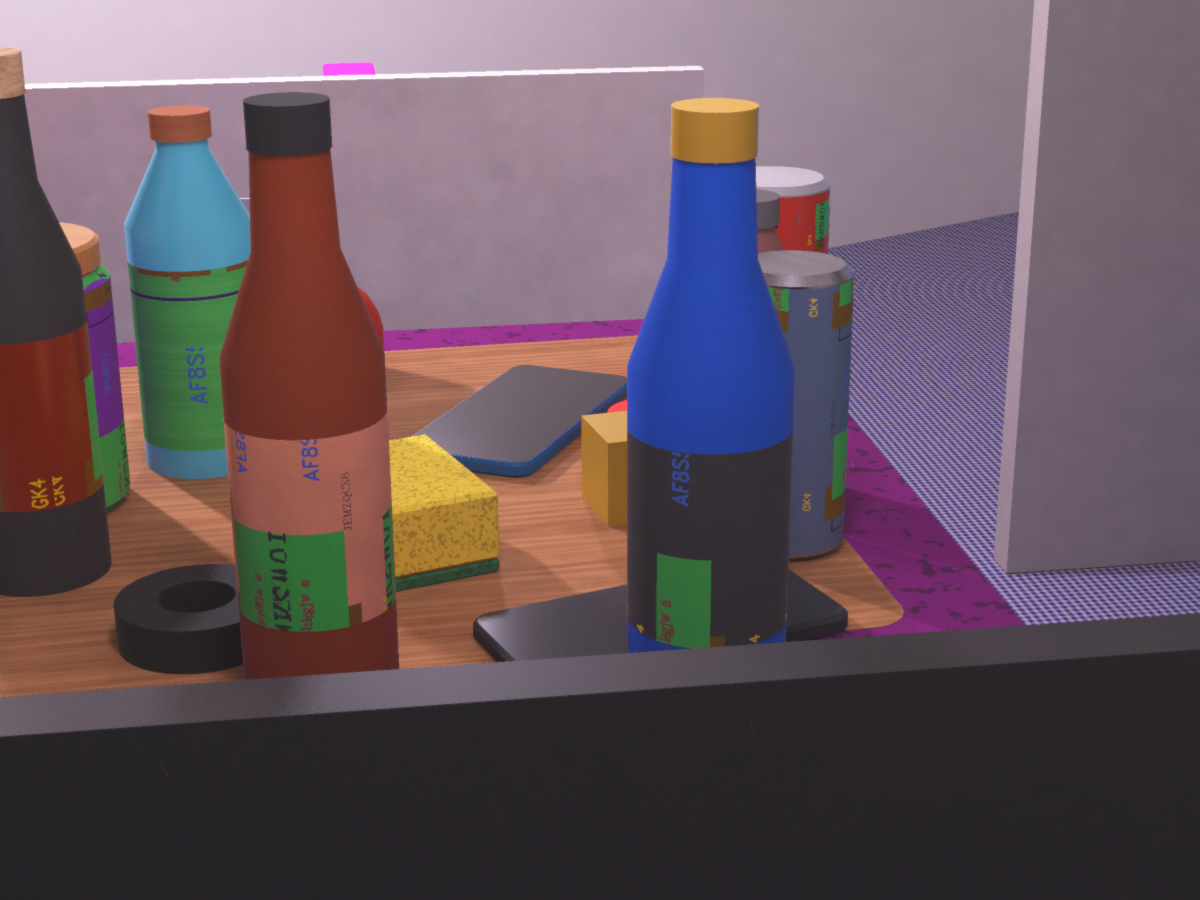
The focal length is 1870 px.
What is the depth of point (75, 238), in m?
0.88
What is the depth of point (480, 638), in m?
0.77
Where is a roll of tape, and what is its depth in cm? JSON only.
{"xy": [181, 620], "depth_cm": 74.9}
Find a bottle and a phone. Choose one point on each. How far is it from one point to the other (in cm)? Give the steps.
Bottle: at (305, 419), depth: about 66.2 cm
Phone: at (523, 418), depth: about 101.3 cm
Difference across the image: about 6.3 cm
Depth difference = 101.3 - 66.2 = 35.1 cm
Total distance = sqrt(difference across the image^2 + depth difference^2) = sqrt(6.3^2 + 35.1^2) = 35.7 cm
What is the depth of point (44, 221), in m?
0.78
